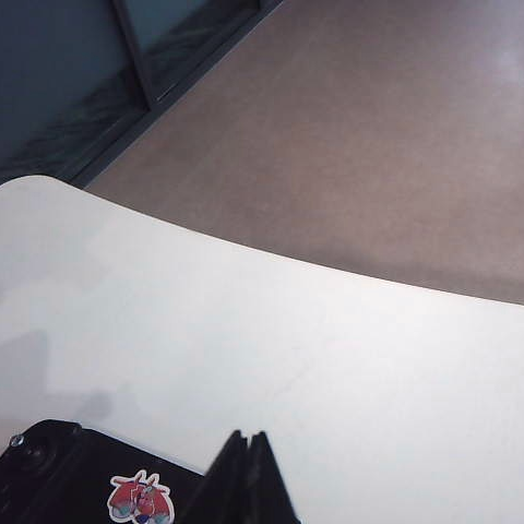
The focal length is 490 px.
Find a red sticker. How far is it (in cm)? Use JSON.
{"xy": [141, 498], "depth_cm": 31.8}
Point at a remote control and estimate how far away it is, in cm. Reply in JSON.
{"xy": [62, 479], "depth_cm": 32.4}
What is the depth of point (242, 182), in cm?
171.0
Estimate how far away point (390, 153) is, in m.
1.75
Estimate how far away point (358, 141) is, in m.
1.82
